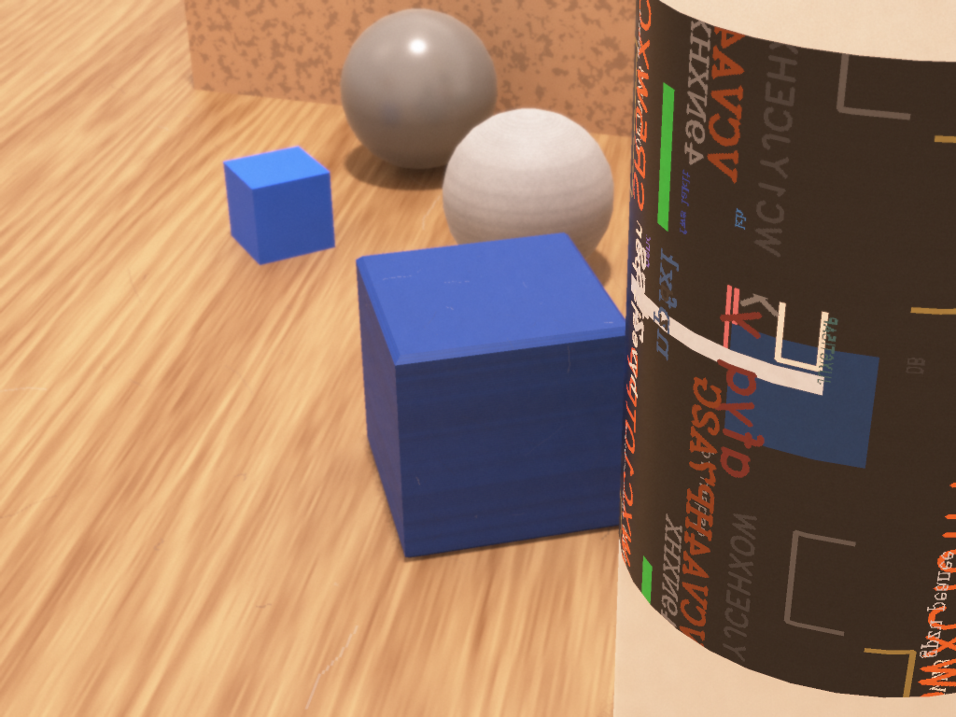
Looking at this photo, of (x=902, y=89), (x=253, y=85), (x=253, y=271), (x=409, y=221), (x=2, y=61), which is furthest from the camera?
(x=2, y=61)

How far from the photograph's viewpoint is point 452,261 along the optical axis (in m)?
0.273

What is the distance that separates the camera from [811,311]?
15.2 centimetres

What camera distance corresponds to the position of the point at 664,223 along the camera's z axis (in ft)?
0.535

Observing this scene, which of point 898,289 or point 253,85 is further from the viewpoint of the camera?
point 253,85

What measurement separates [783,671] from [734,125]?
6.5cm

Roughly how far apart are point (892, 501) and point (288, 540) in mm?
135

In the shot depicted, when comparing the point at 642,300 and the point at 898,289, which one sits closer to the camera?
the point at 898,289

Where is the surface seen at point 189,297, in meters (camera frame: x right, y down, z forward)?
(-0.067, -0.014, 0.352)

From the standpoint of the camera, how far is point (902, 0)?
0.134 metres

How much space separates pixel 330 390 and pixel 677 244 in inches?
6.37

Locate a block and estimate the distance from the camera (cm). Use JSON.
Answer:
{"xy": [492, 391], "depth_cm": 24.9}

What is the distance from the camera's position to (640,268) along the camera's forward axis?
17.2 centimetres

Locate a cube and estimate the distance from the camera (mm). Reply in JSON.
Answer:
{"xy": [279, 204], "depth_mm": 362}

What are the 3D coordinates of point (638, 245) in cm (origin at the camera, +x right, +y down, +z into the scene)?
(1.8, -1.3, 17.2)

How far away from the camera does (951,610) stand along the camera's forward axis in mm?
166

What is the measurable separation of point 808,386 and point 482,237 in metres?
0.187

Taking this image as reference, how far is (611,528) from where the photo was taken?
0.269 metres

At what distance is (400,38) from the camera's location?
1.286 ft
